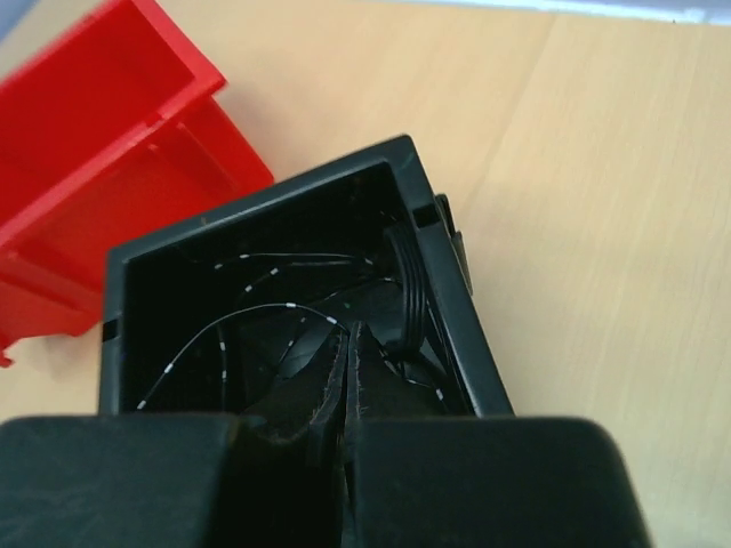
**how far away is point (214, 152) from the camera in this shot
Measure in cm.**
Approx. 21.5 cm

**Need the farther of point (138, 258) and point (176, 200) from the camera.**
Point (176, 200)

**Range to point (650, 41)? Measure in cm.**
Approx. 23.0 cm

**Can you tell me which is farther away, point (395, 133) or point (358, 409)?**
Point (395, 133)

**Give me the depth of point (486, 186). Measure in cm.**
Approx. 22.2 cm

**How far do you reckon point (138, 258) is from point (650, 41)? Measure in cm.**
Approx. 26.4 cm

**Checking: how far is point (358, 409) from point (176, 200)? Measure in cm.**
Approx. 18.5 cm

